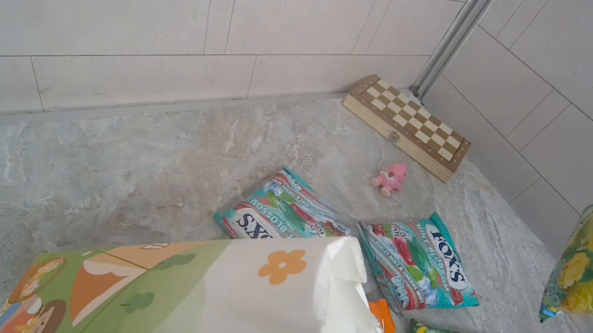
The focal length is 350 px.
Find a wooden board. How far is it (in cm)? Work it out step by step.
Position in the image: (402, 120)
Edge pixels: (357, 86), (459, 164)
Size in pixels = √((459 − 357)² + (164 − 86)²) = 128 px
Actual size ≈ 24.2 cm
Depth = focal length × actual size ÷ size in pixels = 350 × 24.2 ÷ 128 = 66.2 cm
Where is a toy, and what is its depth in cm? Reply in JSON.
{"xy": [392, 177], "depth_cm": 59.7}
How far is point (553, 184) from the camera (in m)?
0.668
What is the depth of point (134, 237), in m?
0.425
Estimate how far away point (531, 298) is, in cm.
54.3
